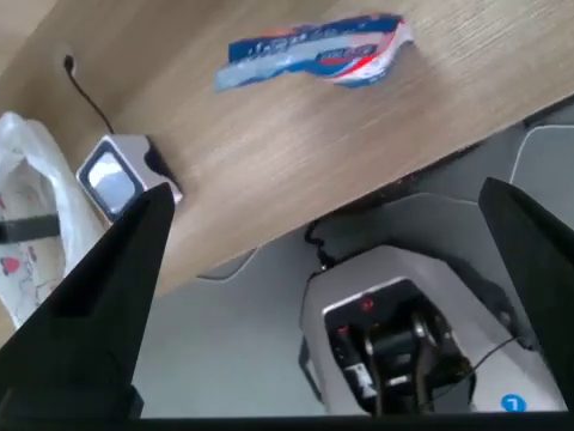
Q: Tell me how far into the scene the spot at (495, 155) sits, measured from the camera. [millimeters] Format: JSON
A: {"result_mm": 1016}
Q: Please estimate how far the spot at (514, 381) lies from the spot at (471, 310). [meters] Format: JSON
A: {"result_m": 0.18}
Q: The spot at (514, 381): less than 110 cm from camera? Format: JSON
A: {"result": true}
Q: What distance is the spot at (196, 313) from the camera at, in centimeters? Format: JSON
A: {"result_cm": 146}
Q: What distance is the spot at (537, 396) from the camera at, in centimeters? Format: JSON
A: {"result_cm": 85}
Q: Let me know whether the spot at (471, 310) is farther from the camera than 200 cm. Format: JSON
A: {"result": false}
